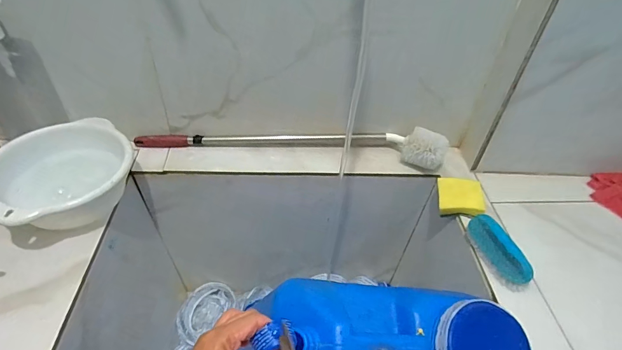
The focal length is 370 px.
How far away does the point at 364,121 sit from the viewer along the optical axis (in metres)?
0.729

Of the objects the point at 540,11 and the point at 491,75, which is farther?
the point at 491,75

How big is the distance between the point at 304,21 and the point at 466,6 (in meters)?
0.273

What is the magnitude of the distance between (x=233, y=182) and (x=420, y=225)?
40.8cm

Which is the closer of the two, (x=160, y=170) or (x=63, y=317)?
(x=63, y=317)

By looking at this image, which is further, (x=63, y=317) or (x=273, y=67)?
(x=273, y=67)

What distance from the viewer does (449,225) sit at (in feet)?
2.224

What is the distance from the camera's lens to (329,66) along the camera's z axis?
2.213 feet

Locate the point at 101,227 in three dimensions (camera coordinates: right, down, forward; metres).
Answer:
(-0.328, 0.082, 0.585)

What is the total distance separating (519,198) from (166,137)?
0.681 m

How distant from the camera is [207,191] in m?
0.736

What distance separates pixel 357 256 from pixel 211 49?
0.576m

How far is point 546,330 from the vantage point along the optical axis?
51.3 cm

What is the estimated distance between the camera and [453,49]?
2.189 feet

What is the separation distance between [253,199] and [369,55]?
35.8 centimetres

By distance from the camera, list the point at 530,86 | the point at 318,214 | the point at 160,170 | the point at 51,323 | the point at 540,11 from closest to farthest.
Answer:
the point at 51,323, the point at 540,11, the point at 530,86, the point at 160,170, the point at 318,214

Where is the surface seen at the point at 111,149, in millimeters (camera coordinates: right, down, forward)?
(-332, -42, 621)

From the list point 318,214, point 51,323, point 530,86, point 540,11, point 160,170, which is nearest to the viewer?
point 51,323

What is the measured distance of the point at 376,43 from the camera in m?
0.661

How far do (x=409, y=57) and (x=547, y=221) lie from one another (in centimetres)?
37.8

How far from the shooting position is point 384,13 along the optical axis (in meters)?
0.633

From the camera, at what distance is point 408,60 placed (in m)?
0.680

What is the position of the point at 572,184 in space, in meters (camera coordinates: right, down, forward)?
(0.511, 0.019, 0.731)
